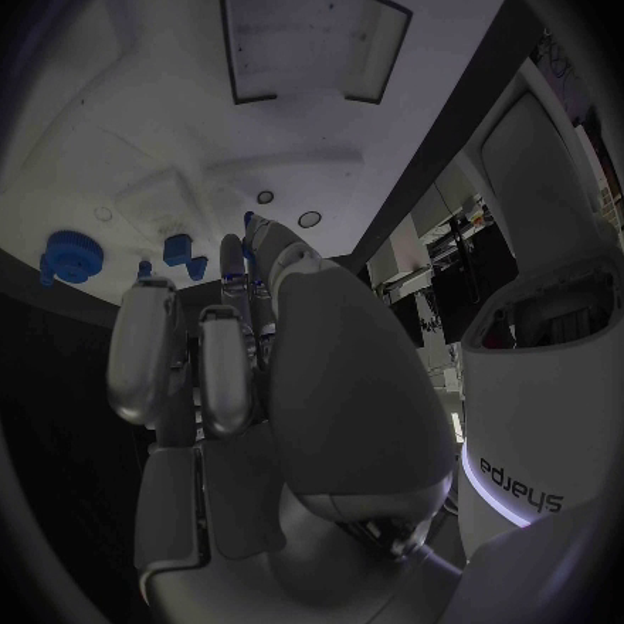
Is pixel (394, 246) located more distant from the camera compared to pixel (444, 149)? Return a boolean.
Answer:
true
Give me the depth of pixel (210, 212). Tell me briefly.
Answer:
Approximately 127 mm.
Checking: how far is pixel (190, 234) from pixel (444, 149)? Answer in a sentence.
Answer:
It comes to 237 mm.
Judging from the image, how far is pixel (373, 151) from pixel (402, 314)? Tell me briefly.
Answer:
~1487 mm
How far is pixel (394, 246) located from pixel (210, 212)? Answer in a sentence.
Answer:
I get 1419 mm.
